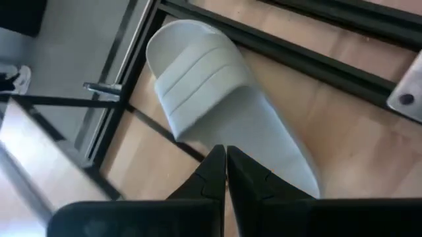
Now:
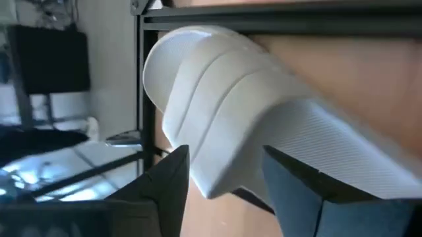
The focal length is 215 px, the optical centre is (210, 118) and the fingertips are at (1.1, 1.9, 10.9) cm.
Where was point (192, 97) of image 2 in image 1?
[190, 69]
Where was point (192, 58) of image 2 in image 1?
[198, 43]
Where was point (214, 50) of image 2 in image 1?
[214, 43]
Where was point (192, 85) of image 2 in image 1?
[193, 60]
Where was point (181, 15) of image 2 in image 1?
[193, 11]
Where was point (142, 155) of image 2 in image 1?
[115, 106]
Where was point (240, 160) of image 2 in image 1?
[207, 116]
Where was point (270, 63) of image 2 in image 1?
[245, 64]
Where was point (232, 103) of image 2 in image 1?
[218, 79]
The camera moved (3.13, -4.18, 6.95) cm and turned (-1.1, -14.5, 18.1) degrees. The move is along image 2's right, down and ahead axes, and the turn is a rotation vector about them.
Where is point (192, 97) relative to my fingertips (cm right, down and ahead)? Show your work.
Match in image 1: (190, 69)
Lens distortion: small
Without the rotation = (190, 69) rotated by (1.1, 14.5, -18.1) degrees = (229, 65)
Parallax in x = 229 - 192 = 37 px
Pixels from centre = 229 - 210 = 19 px
Depth = (focal length × move right - pixels from centre × move ahead) / parallax = (215 × 3.13 - 19 × 6.95) / 37 = (672.95 - 132.05) / 37 = 540.9 / 37 = 14.6 cm
Right of the camera = (x - centre x) × depth / focal length = (192 - 210) × 14.6 / 215 = -1.2 cm
Down from the camera = (y - centre y) × depth / focal length = (97 - 118) × 14.6 / 215 = -1.4 cm
Offset = (right, down, depth) - fingertips = (-1.2, -1.4, 14.6) - (1.1, 1.9, 10.9) = (-2.3, -3.3, 3.7) cm
Is that point where the fingertips would close? no
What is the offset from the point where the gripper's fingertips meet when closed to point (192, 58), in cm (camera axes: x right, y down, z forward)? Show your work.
Match in image 1: (198, 43)
Lens distortion: small
Without the rotation = (198, 43) rotated by (1.1, 14.5, -18.1) degrees = (228, 37)
Parallax in x = 228 - 192 = 36 px
Pixels from centre = 228 - 210 = 18 px
Depth = (focal length × move right - pixels from centre × move ahead) / parallax = (215 × 3.13 - 18 × 6.95) / 36 = (672.95 - 125.1) / 36 = 547.85 / 36 = 15.2 cm
Right of the camera = (x - centre x) × depth / focal length = (192 - 210) × 15.2 / 215 = -1.3 cm
Down from the camera = (y - centre y) × depth / focal length = (58 - 118) × 15.2 / 215 = -4.2 cm
Offset = (right, down, depth) - fingertips = (-1.3, -4.2, 15.2) - (1.1, 1.9, 10.9) = (-2.4, -6.1, 4.3) cm
Is that point where the fingertips would close? no
